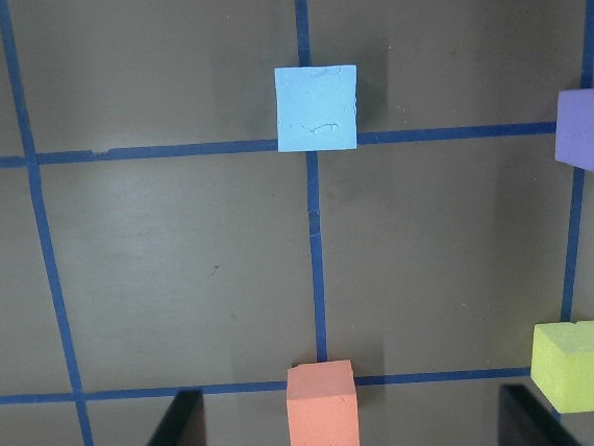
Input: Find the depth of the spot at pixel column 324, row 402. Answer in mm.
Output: 420 millimetres
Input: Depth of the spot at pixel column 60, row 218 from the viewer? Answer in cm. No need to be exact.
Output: 44 centimetres
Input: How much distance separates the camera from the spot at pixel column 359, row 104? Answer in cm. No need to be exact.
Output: 41 centimetres
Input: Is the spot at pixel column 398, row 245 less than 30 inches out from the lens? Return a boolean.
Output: true
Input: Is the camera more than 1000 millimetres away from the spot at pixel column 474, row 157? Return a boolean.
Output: false
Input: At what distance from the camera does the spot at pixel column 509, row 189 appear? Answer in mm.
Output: 427 millimetres
